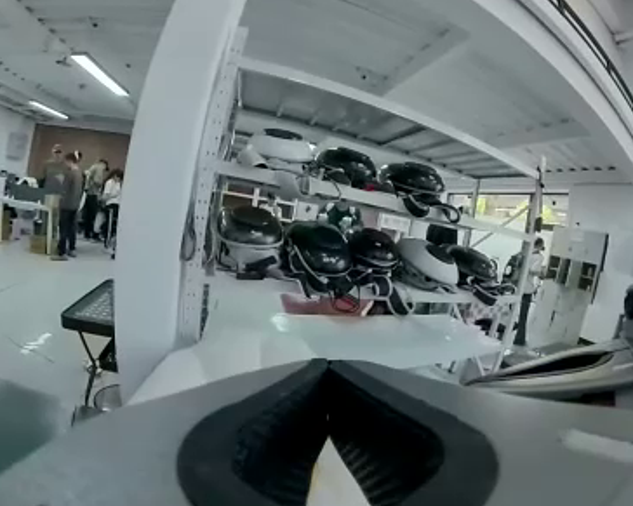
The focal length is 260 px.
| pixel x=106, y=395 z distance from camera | 104 cm |
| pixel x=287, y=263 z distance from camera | 111 cm |
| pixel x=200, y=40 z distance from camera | 69 cm |
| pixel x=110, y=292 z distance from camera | 132 cm |
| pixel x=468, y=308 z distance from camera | 225 cm |
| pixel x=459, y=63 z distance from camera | 177 cm |
